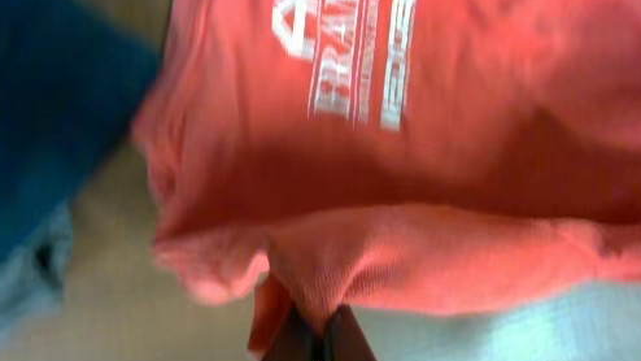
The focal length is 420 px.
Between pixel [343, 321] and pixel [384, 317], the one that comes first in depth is pixel [343, 321].
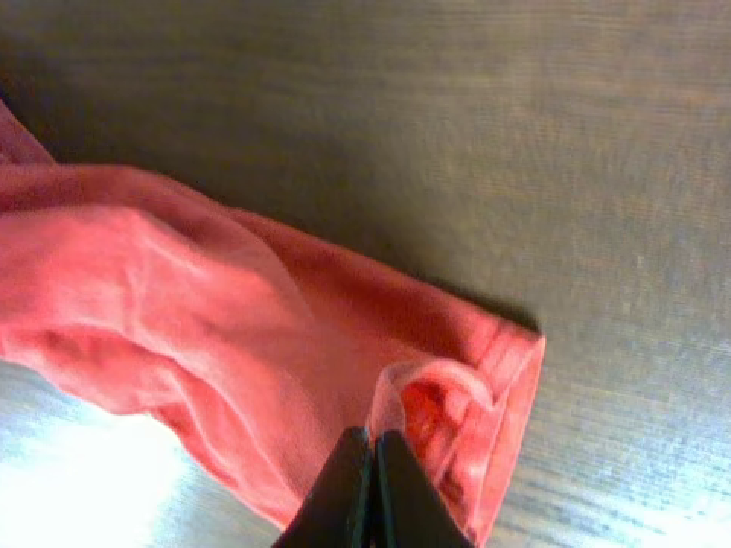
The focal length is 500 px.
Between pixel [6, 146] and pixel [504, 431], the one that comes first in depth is pixel [504, 431].
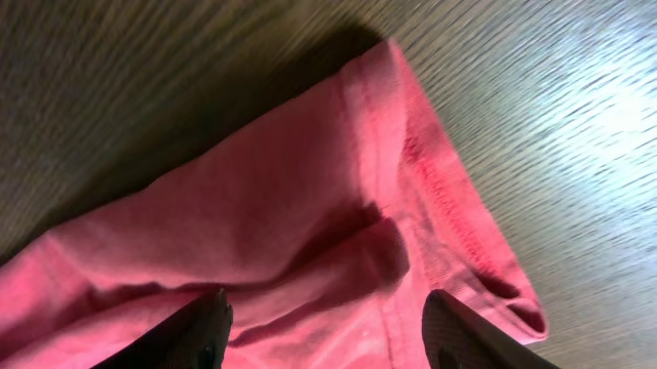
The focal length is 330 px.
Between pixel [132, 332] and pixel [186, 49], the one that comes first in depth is pixel [186, 49].
